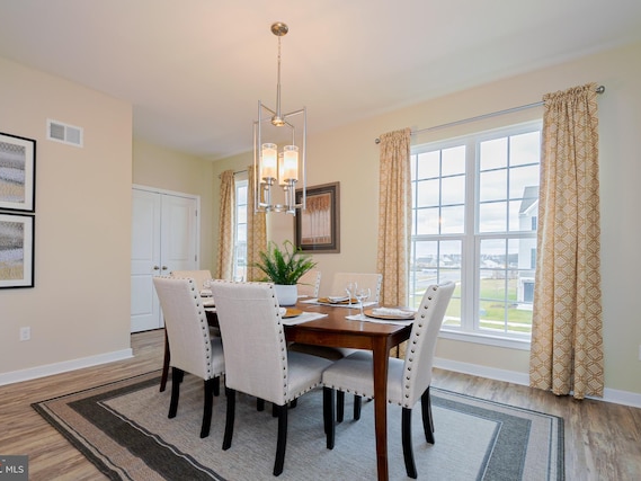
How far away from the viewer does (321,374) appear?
2018 mm

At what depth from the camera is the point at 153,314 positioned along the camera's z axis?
510 cm

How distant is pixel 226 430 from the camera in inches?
77.6

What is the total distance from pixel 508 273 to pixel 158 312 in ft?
15.2

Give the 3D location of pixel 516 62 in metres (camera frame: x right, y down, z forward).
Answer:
(1.64, -1.49, 2.97)

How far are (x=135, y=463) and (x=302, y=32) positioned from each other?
115 inches

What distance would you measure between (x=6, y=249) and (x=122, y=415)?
1.80 m

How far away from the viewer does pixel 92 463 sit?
71.1 inches

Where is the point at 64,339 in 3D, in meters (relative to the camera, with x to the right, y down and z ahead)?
(-2.43, 0.94, 3.25)

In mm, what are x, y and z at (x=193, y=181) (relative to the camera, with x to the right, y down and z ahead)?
(-2094, -960, 5677)

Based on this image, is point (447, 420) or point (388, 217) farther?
point (388, 217)

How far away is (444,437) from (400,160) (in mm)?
2572

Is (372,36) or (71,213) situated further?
(71,213)

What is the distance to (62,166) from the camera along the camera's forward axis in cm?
325

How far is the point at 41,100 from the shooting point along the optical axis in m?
3.11

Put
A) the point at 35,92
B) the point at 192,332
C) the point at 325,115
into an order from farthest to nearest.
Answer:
1. the point at 325,115
2. the point at 35,92
3. the point at 192,332

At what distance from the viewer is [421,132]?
368 cm

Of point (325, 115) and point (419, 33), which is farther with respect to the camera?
point (325, 115)

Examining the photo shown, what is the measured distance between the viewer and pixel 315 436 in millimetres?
2121

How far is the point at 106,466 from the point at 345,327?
4.69 ft

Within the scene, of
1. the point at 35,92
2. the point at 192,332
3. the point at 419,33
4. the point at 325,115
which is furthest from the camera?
the point at 325,115

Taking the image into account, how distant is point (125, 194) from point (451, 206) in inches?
136

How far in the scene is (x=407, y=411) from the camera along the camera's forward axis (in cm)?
175
